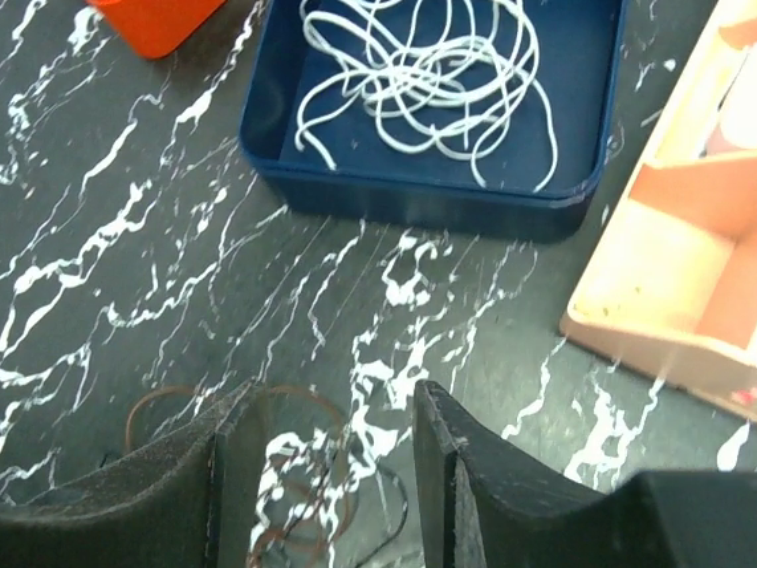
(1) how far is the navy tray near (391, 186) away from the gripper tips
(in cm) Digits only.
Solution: 16.1
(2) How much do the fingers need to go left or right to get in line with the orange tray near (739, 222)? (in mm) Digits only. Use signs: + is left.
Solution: -186
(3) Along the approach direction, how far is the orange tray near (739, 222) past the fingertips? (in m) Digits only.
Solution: 0.126
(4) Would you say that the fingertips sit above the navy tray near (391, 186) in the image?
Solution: no
